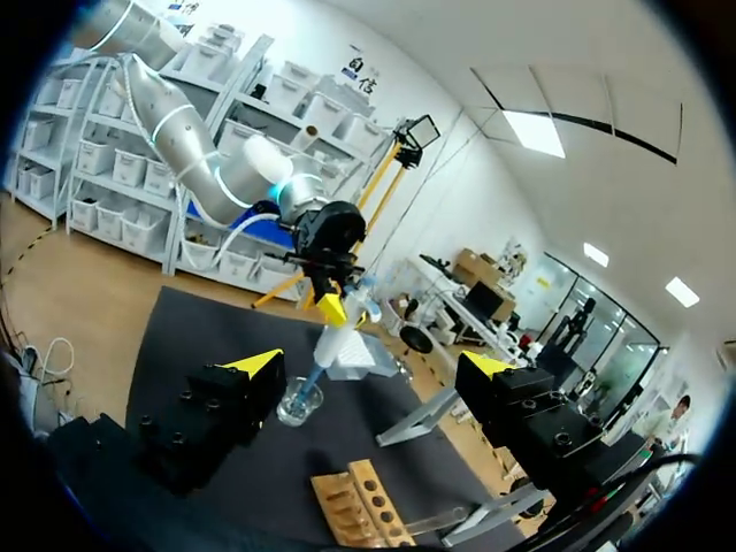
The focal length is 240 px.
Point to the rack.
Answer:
(362, 506)

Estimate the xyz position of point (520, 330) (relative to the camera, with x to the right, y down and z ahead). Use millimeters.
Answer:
(3609, 1512, 5020)

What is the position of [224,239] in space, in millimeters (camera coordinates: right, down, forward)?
(-1180, -232, 1671)

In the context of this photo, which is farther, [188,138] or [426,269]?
[426,269]

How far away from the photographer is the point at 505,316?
3362 millimetres

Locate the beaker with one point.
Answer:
(297, 403)

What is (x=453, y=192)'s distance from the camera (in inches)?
110.48

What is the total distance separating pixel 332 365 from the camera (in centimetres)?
52.3

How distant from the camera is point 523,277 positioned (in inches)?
191.15

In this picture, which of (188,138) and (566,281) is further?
(566,281)

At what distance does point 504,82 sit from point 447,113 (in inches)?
35.23

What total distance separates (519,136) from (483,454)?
10.188ft

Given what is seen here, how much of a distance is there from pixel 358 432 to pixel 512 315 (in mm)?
5219

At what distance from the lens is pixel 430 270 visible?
2.40 metres

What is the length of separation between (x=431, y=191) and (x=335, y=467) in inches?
108.43

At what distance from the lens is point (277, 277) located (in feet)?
5.96

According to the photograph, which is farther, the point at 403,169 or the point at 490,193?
the point at 490,193

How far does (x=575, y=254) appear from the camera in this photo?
164.34 inches

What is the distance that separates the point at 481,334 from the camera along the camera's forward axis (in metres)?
1.79
